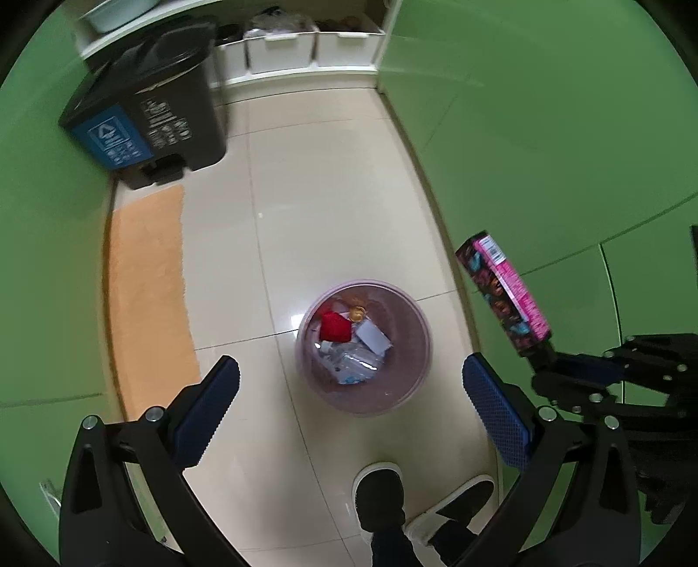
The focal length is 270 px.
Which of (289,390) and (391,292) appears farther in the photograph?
(289,390)

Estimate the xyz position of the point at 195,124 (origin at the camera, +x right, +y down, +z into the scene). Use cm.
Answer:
(-36.4, -37.8, 48.0)

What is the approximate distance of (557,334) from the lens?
1.140 ft

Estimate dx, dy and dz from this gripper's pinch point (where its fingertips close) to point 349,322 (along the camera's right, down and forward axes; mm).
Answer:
(2, 43, 390)

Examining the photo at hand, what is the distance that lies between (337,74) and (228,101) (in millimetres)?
382

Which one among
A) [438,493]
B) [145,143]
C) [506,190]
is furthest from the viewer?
[438,493]

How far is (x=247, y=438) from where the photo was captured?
1.674 ft

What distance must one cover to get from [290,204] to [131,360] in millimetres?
587

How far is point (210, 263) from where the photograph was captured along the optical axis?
0.583m

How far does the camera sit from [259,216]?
62.7 centimetres

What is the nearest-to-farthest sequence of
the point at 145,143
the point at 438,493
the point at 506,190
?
1. the point at 506,190
2. the point at 145,143
3. the point at 438,493

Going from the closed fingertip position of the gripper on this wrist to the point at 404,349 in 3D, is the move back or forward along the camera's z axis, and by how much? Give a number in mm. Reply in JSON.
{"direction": "forward", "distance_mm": 360}

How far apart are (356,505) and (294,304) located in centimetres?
51.0

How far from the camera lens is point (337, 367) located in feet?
1.650

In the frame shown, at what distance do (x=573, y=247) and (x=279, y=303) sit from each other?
0.580 meters

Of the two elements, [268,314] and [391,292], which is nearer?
[391,292]

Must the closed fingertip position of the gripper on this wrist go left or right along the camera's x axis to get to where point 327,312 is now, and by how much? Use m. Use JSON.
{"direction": "left", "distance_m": 0.039}

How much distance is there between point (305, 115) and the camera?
722 millimetres

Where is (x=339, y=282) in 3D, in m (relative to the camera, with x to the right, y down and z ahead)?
(-0.021, 0.000, 0.618)

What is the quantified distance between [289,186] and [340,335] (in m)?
0.404

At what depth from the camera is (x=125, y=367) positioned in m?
0.486

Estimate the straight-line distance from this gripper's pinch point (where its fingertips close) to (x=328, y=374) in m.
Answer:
0.398

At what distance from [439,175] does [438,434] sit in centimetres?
65.2

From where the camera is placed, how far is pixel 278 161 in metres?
0.669

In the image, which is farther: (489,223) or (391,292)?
(489,223)

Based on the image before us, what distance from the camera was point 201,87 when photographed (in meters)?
0.392

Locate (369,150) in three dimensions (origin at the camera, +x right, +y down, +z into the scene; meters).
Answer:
(0.062, -0.389, 0.719)
